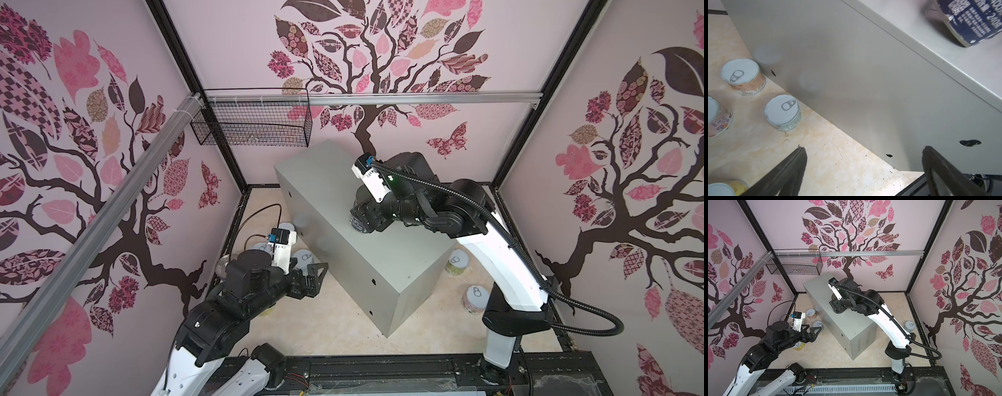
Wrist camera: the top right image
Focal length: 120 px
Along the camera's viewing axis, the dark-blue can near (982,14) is 4 inches out.
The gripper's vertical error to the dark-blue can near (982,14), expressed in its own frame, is 4 inches up.
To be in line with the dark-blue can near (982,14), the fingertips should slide 4 inches right.
